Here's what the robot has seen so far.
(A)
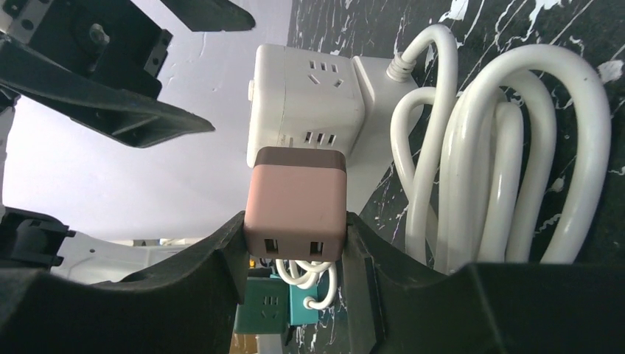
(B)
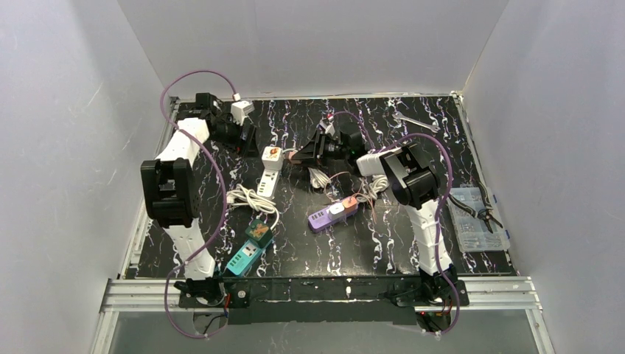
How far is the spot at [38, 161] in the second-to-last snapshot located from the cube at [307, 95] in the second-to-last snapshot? 30.4 inches
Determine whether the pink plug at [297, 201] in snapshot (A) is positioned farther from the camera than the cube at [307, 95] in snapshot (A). no
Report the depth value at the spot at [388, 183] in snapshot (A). 8.4 inches
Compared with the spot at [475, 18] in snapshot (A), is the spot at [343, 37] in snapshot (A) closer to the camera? no
